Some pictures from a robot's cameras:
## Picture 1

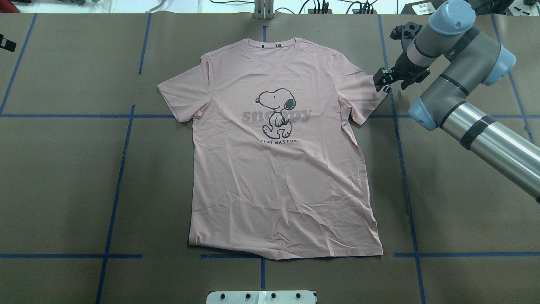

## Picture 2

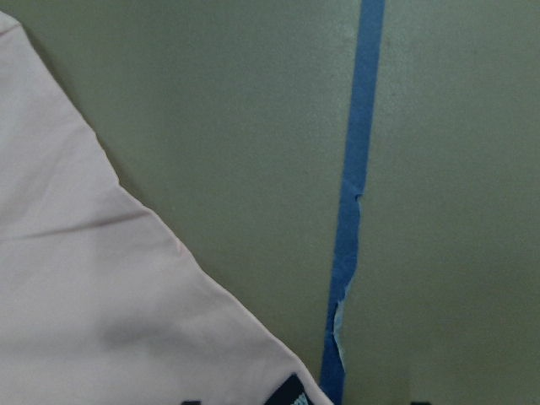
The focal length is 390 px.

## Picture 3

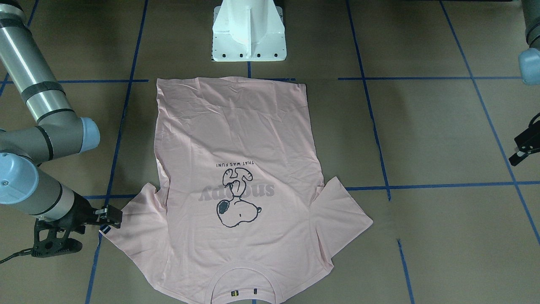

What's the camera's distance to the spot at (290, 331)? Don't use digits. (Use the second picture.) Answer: sixteen centimetres
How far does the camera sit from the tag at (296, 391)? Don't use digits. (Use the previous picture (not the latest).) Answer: fifteen centimetres
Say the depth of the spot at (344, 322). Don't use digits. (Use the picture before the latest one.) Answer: sixteen centimetres
